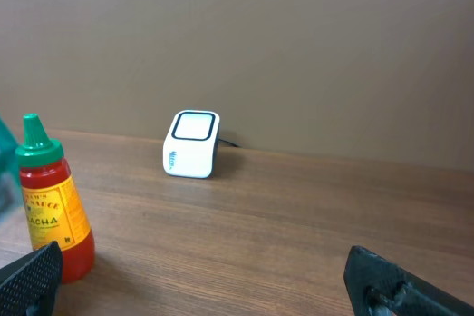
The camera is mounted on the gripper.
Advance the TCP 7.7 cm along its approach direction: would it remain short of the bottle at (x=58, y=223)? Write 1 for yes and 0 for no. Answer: 1
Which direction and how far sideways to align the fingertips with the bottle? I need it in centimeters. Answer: About 14.3 cm left.
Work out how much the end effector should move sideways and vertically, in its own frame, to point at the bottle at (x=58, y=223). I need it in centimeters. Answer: It's 14.3 cm left and 11.1 cm down in the gripper's frame.
